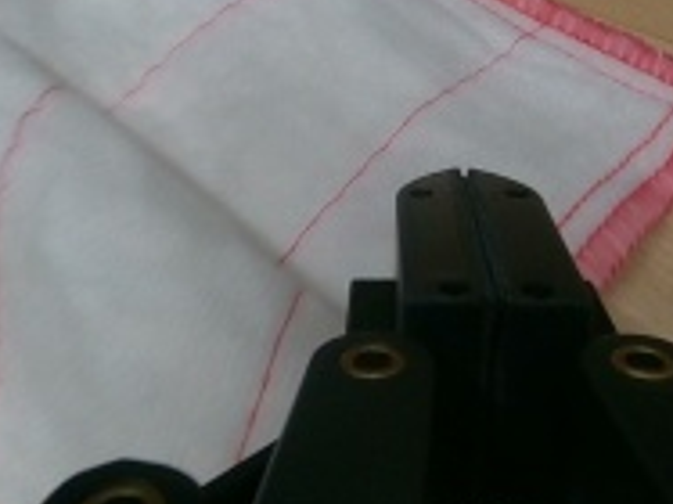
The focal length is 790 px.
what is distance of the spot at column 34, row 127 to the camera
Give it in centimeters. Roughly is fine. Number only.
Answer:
14
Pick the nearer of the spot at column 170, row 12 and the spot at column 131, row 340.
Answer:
spot at column 131, row 340
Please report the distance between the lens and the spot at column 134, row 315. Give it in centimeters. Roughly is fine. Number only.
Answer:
12
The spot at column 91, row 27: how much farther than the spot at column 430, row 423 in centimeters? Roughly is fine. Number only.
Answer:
10
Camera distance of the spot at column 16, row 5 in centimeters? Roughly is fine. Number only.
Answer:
17
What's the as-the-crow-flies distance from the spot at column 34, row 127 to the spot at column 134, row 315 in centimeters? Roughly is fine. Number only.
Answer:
4
